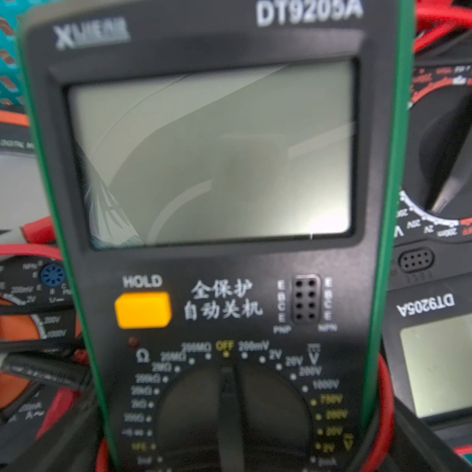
Robot, is the fragile display at (x=209, y=150) under 50 millimeters from your finger tips? No.
